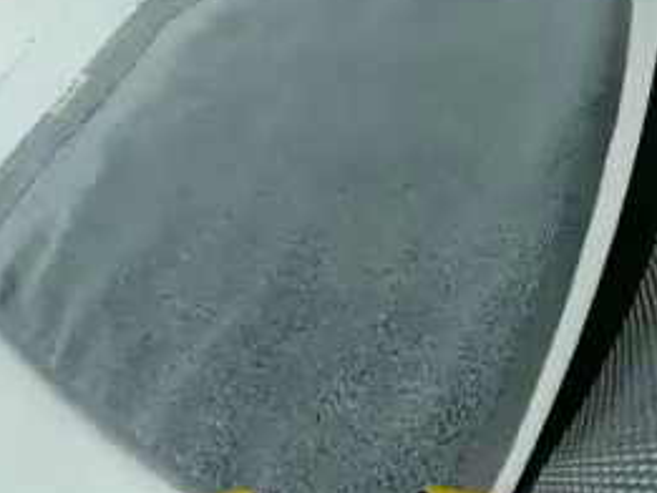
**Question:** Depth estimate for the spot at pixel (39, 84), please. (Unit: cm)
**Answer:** Approx. 41.2 centimetres.

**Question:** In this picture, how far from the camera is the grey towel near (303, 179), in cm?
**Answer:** Approx. 22.6 centimetres.

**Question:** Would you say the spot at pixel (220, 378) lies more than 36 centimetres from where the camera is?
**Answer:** No.

